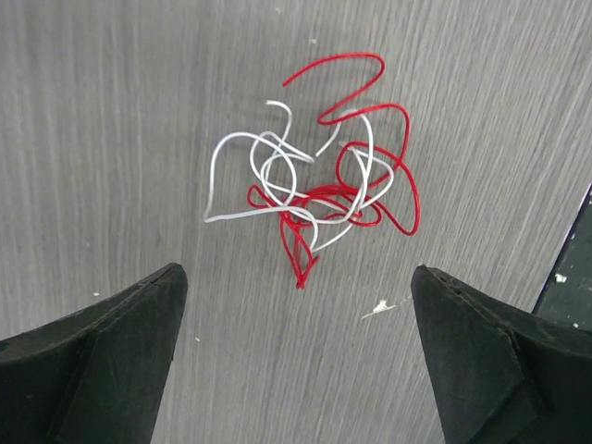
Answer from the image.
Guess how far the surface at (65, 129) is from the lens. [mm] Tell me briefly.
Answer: Seen from the camera, the surface at (65, 129) lies at a depth of 230 mm.
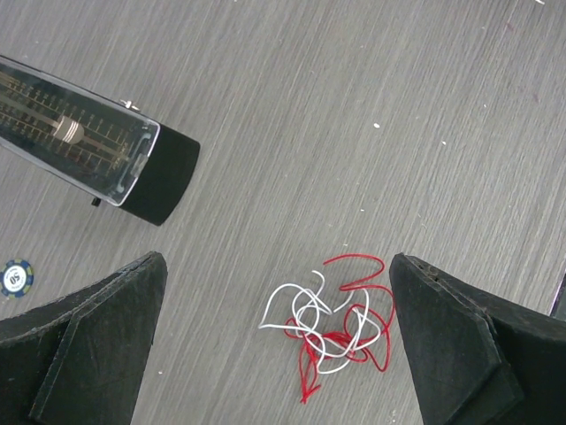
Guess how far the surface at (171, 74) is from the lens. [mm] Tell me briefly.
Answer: Seen from the camera, the surface at (171, 74) lies at a depth of 405 mm.
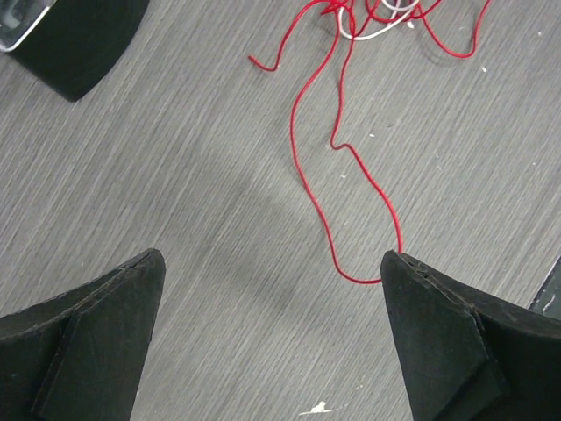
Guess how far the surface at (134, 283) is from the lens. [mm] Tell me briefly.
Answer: Seen from the camera, the surface at (134, 283) lies at a depth of 116 mm.
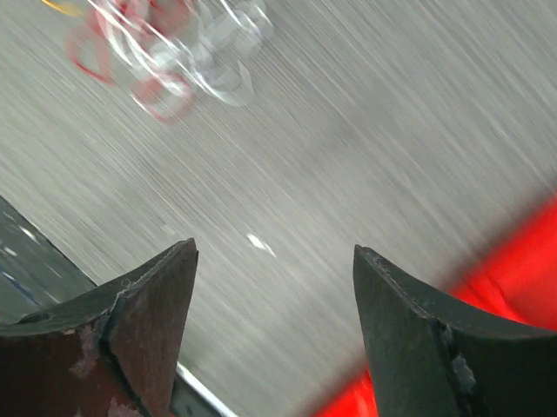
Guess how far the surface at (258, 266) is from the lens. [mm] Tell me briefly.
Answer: Seen from the camera, the surface at (258, 266) lies at a depth of 363 mm.
